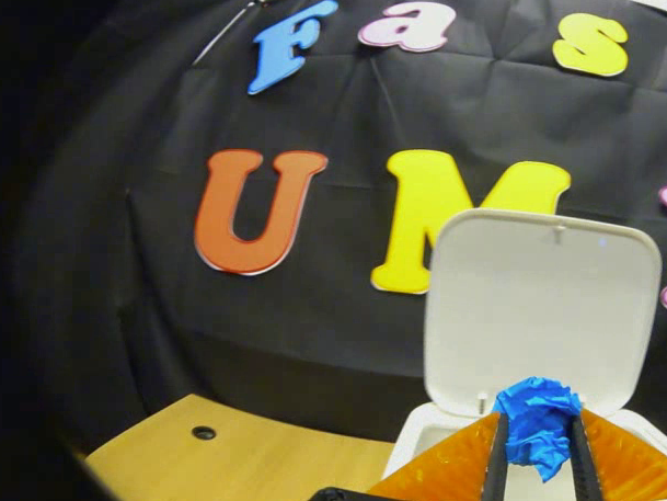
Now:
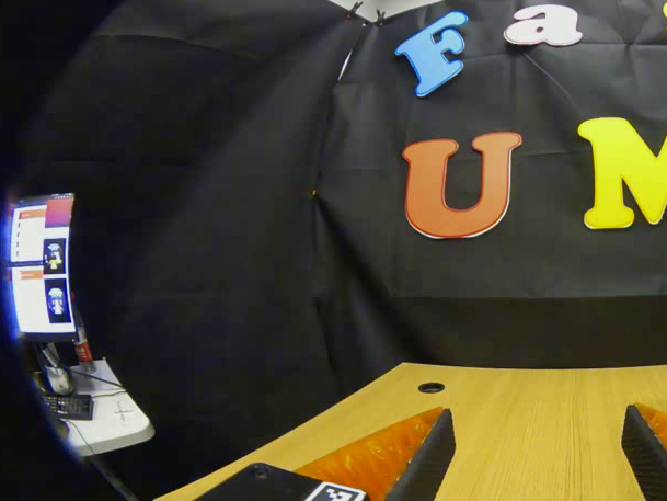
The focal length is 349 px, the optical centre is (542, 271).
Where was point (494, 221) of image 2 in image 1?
[274, 261]
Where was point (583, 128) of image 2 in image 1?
[394, 160]
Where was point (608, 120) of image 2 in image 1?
[428, 153]
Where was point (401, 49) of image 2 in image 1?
[260, 36]
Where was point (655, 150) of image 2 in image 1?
[476, 201]
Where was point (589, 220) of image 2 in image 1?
[377, 279]
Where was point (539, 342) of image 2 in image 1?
[304, 406]
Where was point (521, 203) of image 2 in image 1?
[307, 243]
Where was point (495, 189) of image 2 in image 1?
[282, 221]
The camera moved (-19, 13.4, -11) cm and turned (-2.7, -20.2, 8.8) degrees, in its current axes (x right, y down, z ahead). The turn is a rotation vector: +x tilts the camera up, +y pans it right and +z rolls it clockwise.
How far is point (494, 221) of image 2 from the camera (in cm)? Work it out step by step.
Match in image 1: (274, 261)
Lens distortion: too large to triangulate
Depth by eye ≈ 74.7 cm
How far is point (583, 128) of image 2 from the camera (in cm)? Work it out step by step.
Match in image 1: (394, 160)
Lens distortion: too large to triangulate
Depth by eye ≈ 74.3 cm
